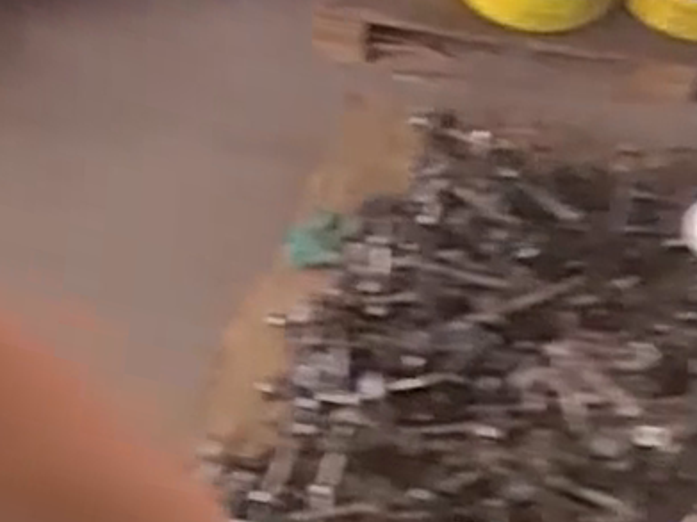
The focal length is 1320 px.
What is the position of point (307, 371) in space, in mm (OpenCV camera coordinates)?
(-47, 128, 1536)

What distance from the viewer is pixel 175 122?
214.6 centimetres

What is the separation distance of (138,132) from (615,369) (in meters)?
1.004

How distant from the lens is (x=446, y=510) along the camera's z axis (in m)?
1.469

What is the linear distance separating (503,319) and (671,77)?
2.428ft

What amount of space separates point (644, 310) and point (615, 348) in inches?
3.33

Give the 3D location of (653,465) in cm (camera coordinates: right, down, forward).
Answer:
(33.9, 22.8, 146.3)

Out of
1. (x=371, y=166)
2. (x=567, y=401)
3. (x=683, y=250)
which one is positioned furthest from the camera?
(x=371, y=166)

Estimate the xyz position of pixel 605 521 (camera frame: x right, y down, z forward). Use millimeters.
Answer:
(286, 290, 1467)

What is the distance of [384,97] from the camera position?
2.156 meters

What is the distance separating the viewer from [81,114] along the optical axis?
2.159 meters

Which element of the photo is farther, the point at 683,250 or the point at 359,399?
the point at 683,250

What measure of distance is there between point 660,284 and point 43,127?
40.77 inches

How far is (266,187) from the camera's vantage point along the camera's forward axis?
207.8cm

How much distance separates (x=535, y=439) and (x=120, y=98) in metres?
1.038

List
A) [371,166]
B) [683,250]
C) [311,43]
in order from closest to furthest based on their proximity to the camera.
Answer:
[683,250] < [371,166] < [311,43]

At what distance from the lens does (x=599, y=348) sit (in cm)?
147.4

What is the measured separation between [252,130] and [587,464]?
871 millimetres

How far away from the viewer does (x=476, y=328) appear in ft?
4.911

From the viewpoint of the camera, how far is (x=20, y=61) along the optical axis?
216.5 centimetres

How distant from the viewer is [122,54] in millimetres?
2165

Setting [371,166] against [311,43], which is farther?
[311,43]
